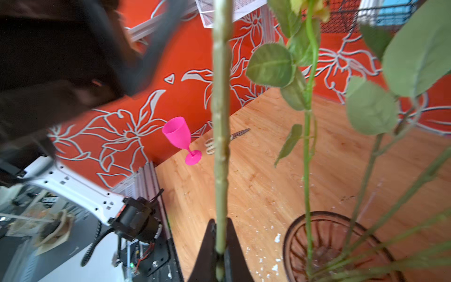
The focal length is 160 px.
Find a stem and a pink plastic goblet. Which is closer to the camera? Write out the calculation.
Stem: at (216, 103), depth ≈ 5.6 cm
Pink plastic goblet: at (176, 135), depth ≈ 52.1 cm
Depths: 5.6 < 52.1
Closer to the camera: stem
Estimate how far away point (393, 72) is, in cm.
11.9
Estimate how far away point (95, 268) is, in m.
0.457
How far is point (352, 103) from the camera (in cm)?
12.4
